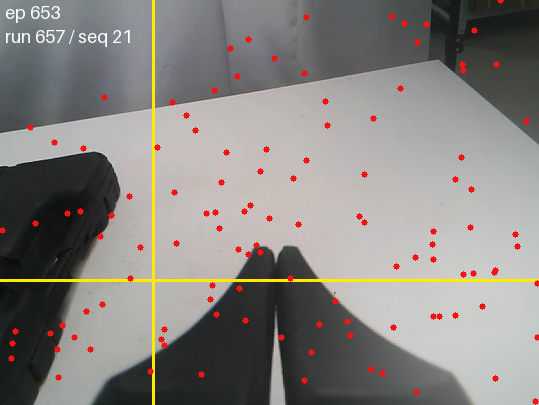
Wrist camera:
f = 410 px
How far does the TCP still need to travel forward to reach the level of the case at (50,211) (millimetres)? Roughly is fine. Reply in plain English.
It's 268 mm.
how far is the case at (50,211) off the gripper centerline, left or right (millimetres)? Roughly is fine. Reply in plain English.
Estimate: 207 mm to the left.
